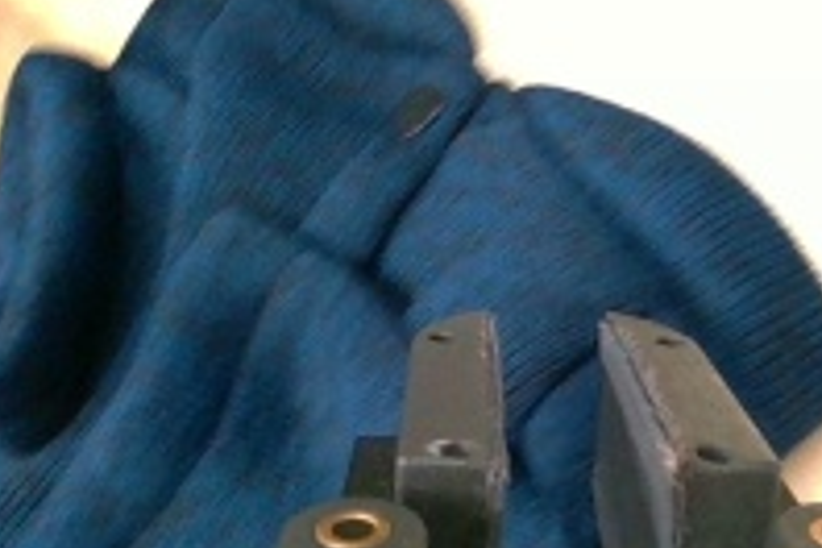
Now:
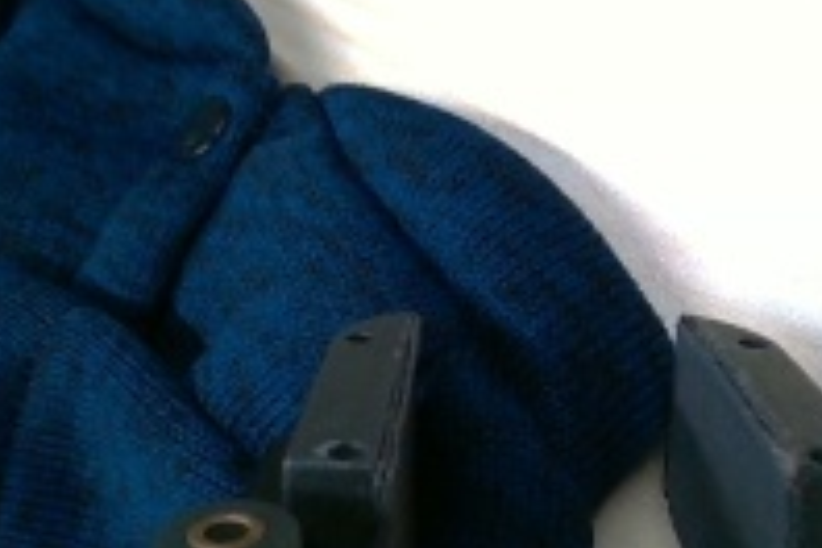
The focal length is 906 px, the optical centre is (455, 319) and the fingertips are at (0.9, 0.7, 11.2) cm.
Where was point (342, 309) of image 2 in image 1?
[553, 269]
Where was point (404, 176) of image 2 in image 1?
[610, 163]
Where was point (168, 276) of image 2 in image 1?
[383, 234]
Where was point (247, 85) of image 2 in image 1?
[456, 78]
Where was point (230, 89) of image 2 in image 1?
[441, 80]
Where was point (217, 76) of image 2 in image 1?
[429, 68]
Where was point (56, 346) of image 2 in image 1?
[287, 283]
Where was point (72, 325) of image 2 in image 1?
[302, 267]
